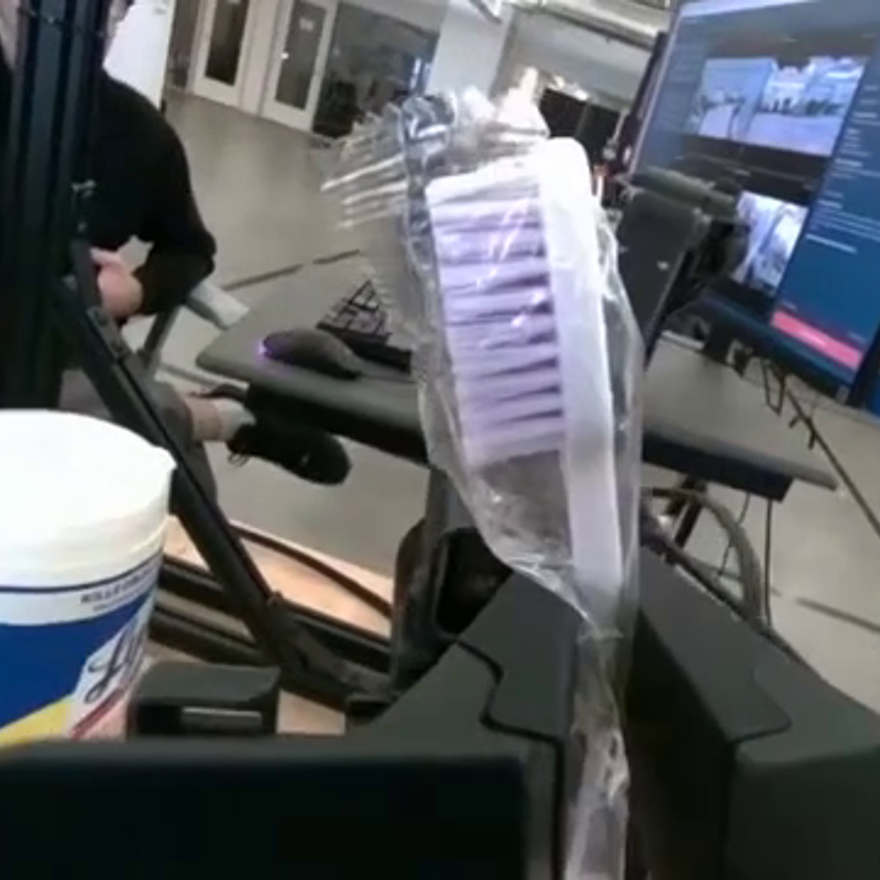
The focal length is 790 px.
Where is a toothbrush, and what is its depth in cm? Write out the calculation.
Pixel: (519, 260)
Edges: (452, 387), (610, 371)
Size in the image = sqrt((610 - 452)^2 + (387 - 371)^2) = 159 px
True size ≈ 1.5 cm
Depth = focal length * true size / size in the image = 790 * 1.5 / 159 = 7.5 cm
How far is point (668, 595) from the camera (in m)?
0.087
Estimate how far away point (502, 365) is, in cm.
7.5
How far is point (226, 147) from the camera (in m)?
4.964
